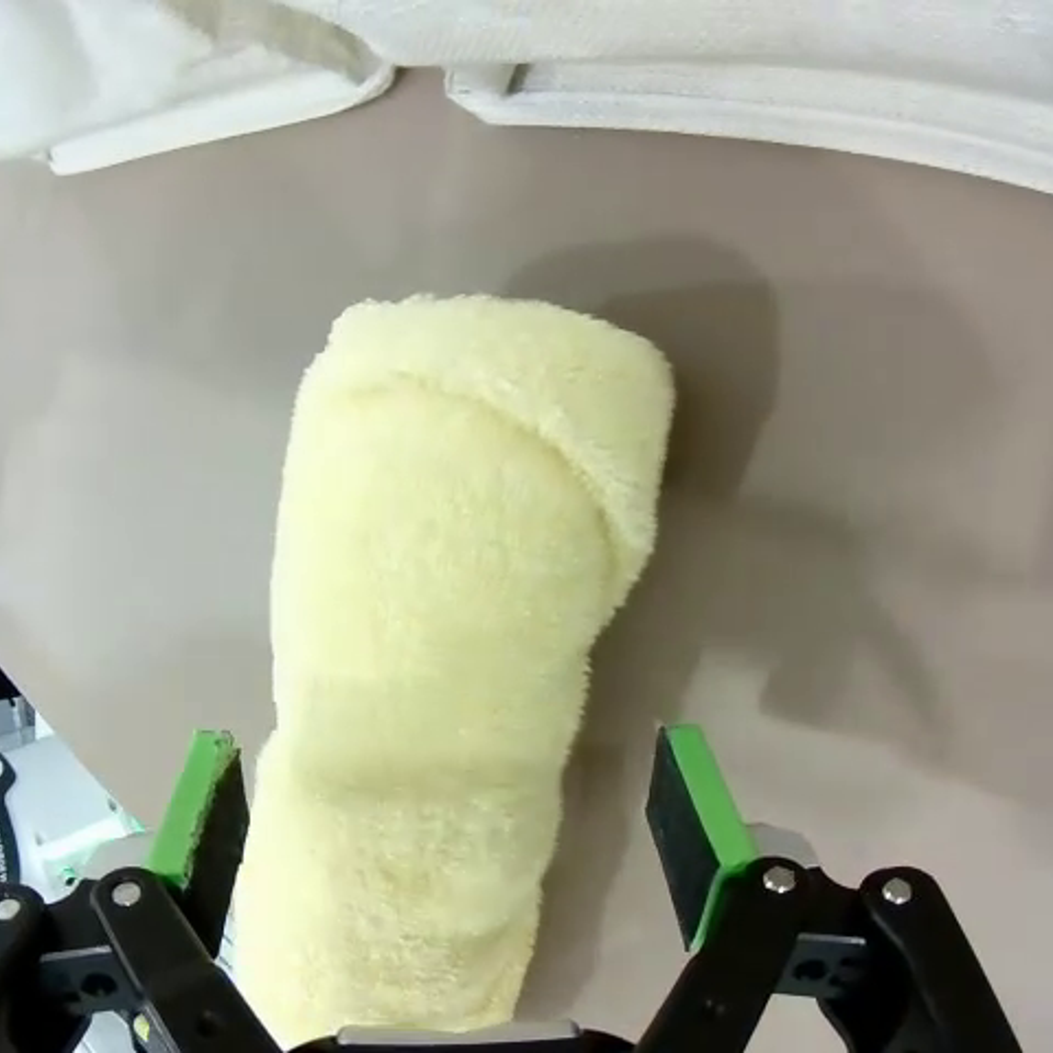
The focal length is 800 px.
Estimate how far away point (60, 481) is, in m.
0.374
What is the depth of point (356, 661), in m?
0.150
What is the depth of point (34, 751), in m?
0.613
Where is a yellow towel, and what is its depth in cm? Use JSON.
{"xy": [453, 659], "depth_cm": 14.9}
